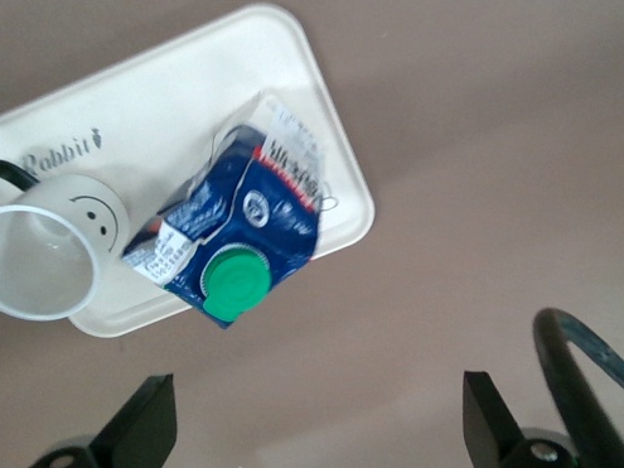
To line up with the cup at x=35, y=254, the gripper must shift left.
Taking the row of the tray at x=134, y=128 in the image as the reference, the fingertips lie below it.
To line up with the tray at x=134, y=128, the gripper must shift left.
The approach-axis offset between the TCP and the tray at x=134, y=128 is 252 millimetres.
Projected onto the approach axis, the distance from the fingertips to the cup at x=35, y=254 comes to 261 millimetres.
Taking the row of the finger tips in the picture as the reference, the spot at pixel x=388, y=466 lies below it.
